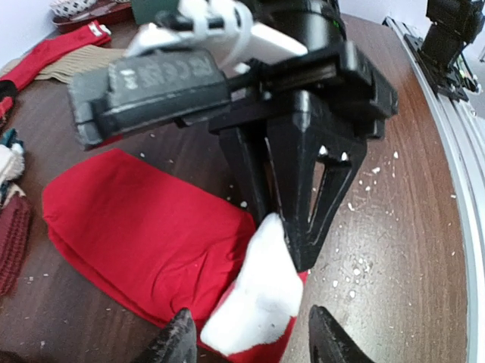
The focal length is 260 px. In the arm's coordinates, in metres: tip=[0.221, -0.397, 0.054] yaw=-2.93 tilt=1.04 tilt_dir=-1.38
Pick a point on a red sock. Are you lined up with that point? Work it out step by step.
Red sock: pixel (155, 241)
Going straight down, the gripper lands at: (251, 320)
Offset right in the picture ≈ -0.056 m
Offset up in the picture ≈ 0.045 m
Picture right, in the arm's axes = (cos(yaw), sin(yaw)) = (cos(-2.93), sin(-2.93)) = (-0.978, -0.210)
Picture up, in the arm's axes = (-sin(yaw), cos(yaw)) = (0.210, -0.978)
Move = offset right * picture right + offset up * picture up = -0.056 * (-0.978, -0.210) + 0.045 * (0.210, -0.978) = (0.064, -0.032) m
New position = tip + move = (0.221, -0.397) + (0.064, -0.032) = (0.285, -0.429) m
Length of the move = sqrt(0.064^2 + (-0.032)^2) = 0.072 m
Lined up (within 0.02 m)? 0.072 >= 0.02, so no
